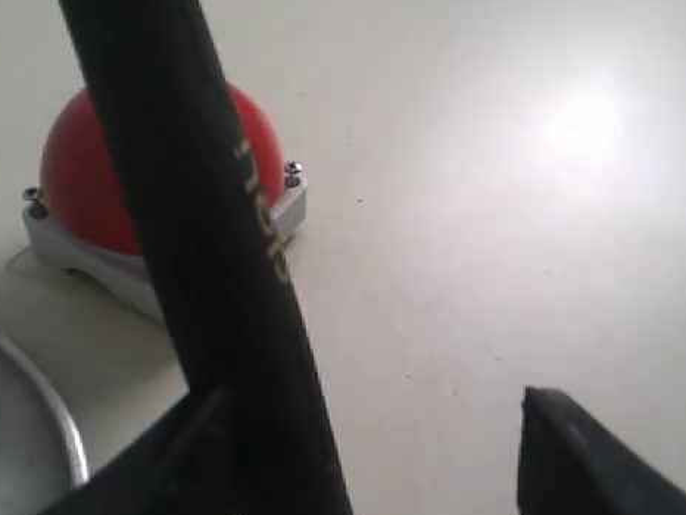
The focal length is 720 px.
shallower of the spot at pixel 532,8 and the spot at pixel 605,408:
the spot at pixel 605,408
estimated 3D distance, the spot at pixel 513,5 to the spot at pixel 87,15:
44.7 centimetres
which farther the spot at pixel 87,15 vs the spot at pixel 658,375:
the spot at pixel 658,375
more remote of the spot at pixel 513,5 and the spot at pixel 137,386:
the spot at pixel 513,5
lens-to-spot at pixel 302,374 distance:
11.9 centimetres
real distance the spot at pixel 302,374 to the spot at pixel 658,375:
23.1 centimetres
